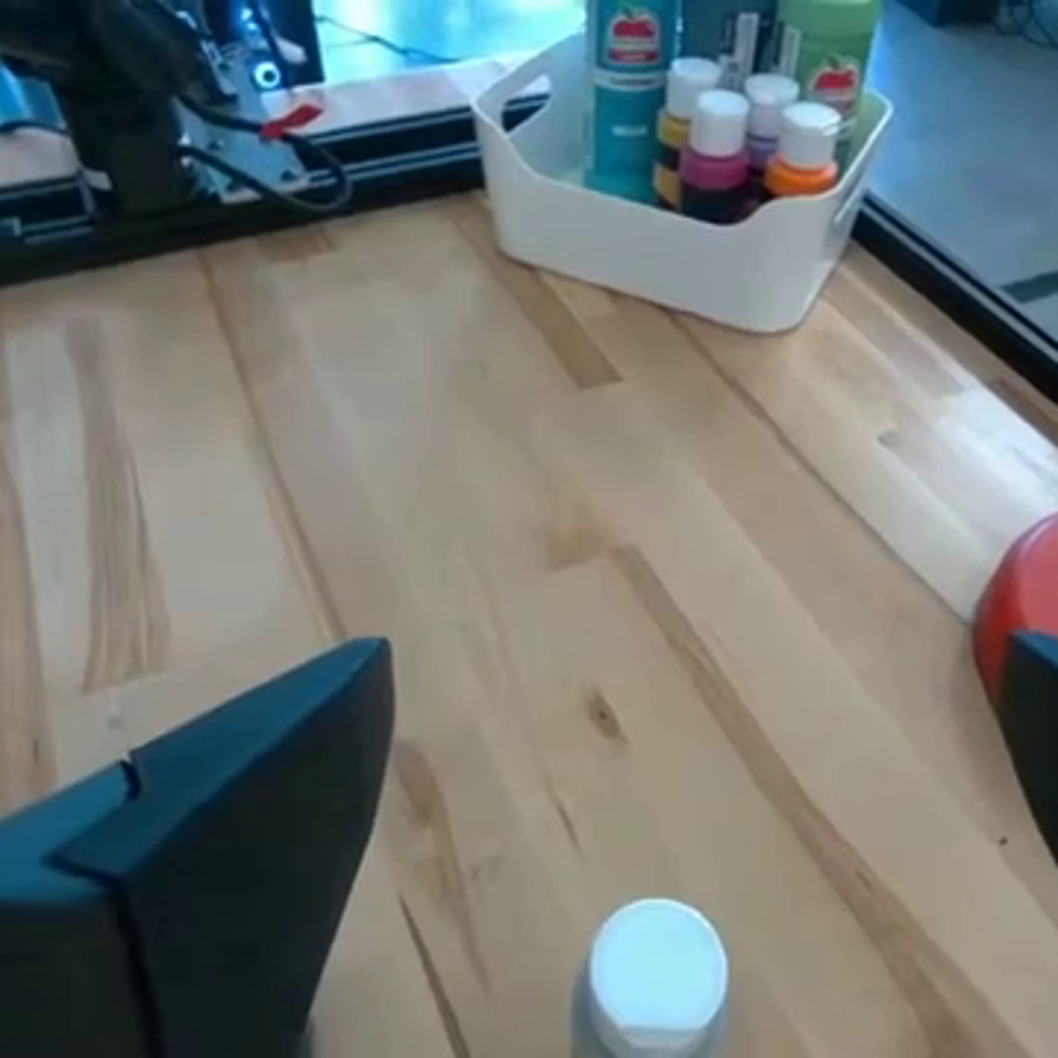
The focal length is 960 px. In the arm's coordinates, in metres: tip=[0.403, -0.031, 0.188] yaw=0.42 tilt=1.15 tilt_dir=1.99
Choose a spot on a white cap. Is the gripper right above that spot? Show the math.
White cap: at (656, 956)
Going straight down, the gripper lands at: (693, 993)
Offset right in the picture ≈ -0.007 m
Offset up in the picture ≈ 0.006 m
Picture right, in the arm's axes = (cos(yaw), sin(yaw)) = (cos(0.42), sin(0.42)) = (0.913, 0.408)
Picture up, in the arm's axes = (-sin(yaw), cos(yaw)) = (-0.408, 0.913)
Move = offset right · picture right + offset up · picture up = -0.007 · (0.913, 0.408) + 0.006 · (-0.408, 0.913) = (-0.009, 0.003) m
Target = tip + move = (0.403, -0.031) + (-0.009, 0.003) = (0.394, -0.028) m
Distance to move = √((-0.009)² + 0.003²) = 0.009 m
Lined up (within 0.02 m)? 0.009 < 0.02, so yes
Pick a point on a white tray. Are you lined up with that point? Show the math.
White tray: at (736, 274)
Going straight down, the gripper lands at: (693, 993)
Offset right in the picture ≈ 0.039 m
Offset up in the picture ≈ 0.353 m
Picture right, in the arm's axes = (cos(yaw), sin(yaw)) = (cos(0.42), sin(0.42)) = (0.913, 0.408)
Picture up, in the arm's axes = (-sin(yaw), cos(yaw)) = (-0.408, 0.913)
Move = offset right · picture right + offset up · picture up = 0.039 · (0.913, 0.408) + 0.353 · (-0.408, 0.913) = (-0.108, 0.338) m
Target = tip + move = (0.403, -0.031) + (-0.108, 0.338) = (0.295, 0.307) m
Distance to move = √((-0.108)² + 0.338²) = 0.355 m
Lined up (within 0.02 m)? 0.355 ≥ 0.02, so no
